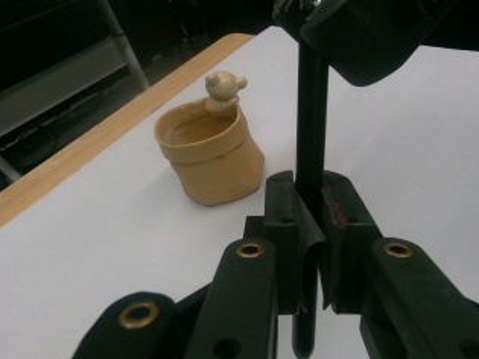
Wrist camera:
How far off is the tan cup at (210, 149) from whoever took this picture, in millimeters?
263 millimeters
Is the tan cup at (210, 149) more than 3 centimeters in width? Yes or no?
yes
